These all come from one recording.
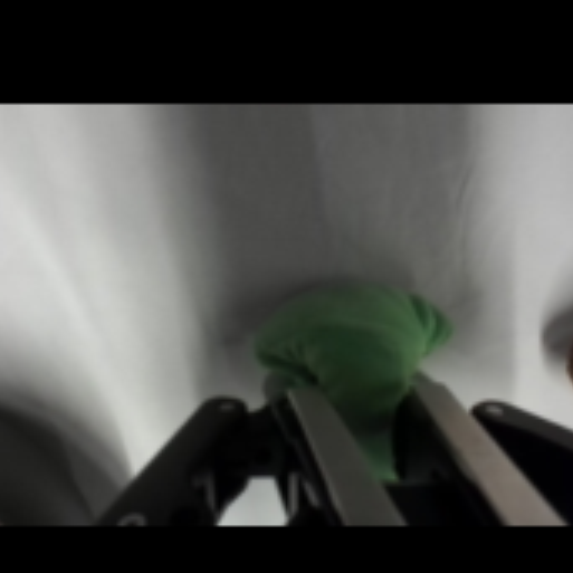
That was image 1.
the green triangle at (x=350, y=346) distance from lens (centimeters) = 13
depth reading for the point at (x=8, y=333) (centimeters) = 16
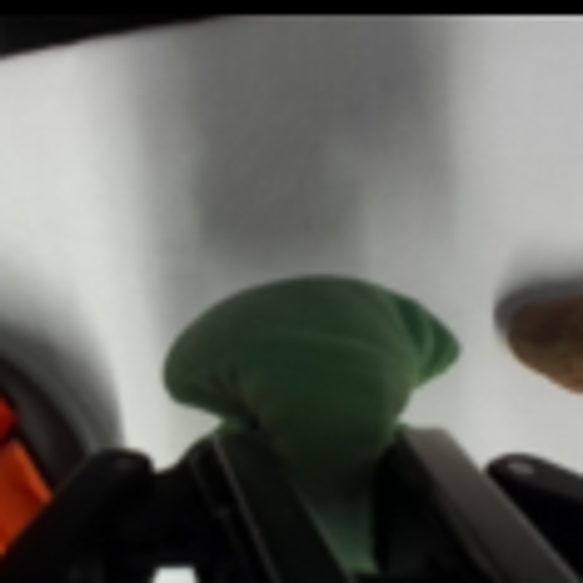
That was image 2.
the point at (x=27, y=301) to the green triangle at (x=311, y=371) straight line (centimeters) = 21
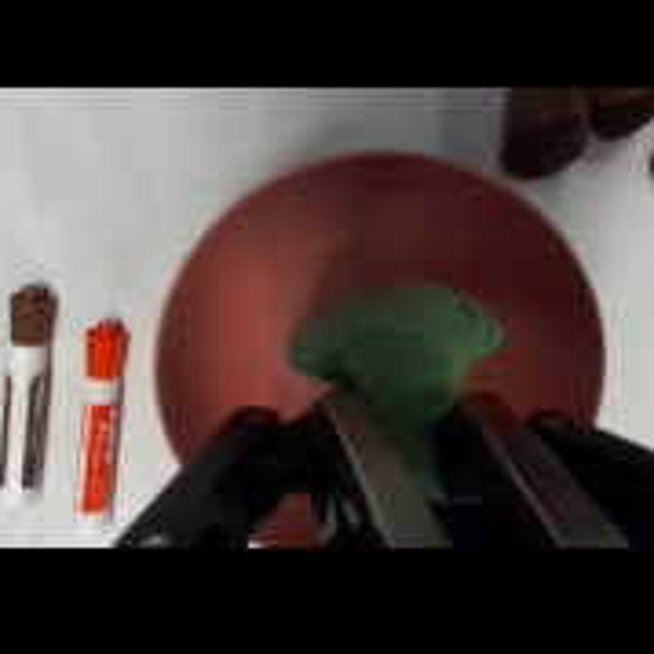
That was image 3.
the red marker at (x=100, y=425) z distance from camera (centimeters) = 23
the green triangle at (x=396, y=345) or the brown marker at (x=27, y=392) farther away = brown marker
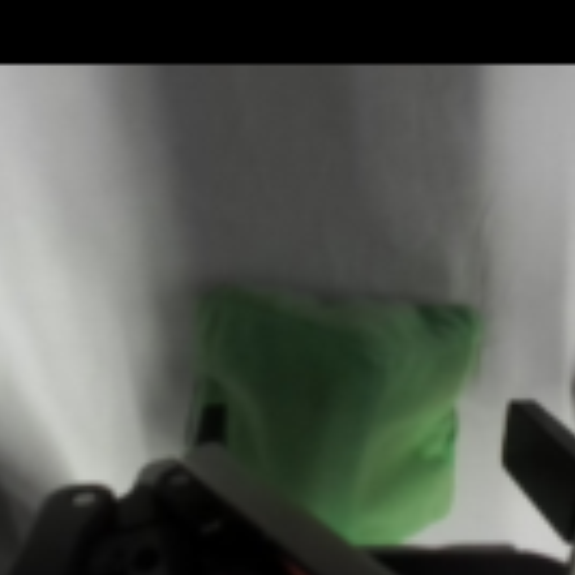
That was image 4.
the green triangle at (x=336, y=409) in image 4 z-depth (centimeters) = 14
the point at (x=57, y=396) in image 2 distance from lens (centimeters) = 25
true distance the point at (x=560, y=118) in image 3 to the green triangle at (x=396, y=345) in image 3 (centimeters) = 13
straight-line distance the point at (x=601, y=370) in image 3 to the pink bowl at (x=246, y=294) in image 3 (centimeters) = 15
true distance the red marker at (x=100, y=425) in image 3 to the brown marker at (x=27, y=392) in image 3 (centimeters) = 4
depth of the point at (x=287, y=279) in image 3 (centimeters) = 22
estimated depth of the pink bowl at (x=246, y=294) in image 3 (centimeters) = 21
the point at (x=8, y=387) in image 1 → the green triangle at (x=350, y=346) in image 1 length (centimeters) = 15
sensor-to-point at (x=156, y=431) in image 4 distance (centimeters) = 18
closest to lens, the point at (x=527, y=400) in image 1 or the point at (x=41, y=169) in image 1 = point at (x=41, y=169) in image 1
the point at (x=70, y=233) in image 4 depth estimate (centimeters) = 17
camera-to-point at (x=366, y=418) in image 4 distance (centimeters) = 14
